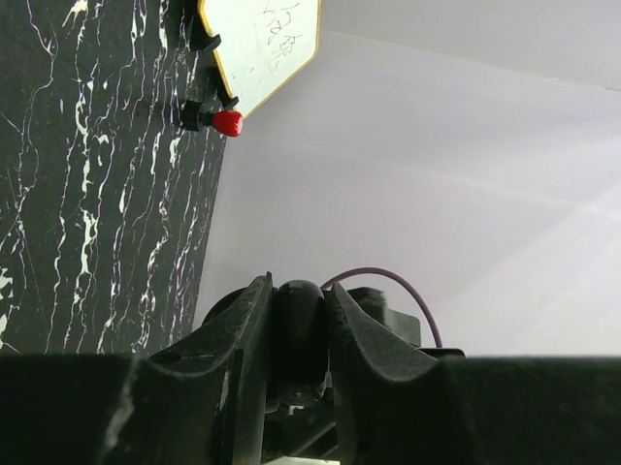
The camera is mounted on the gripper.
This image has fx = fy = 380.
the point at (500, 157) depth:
763 mm
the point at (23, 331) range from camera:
298 mm
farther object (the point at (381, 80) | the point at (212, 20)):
the point at (381, 80)
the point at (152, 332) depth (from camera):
565 mm
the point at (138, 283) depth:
486 mm
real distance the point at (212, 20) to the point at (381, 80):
416 mm
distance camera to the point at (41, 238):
297 mm
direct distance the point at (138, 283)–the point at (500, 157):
706 mm
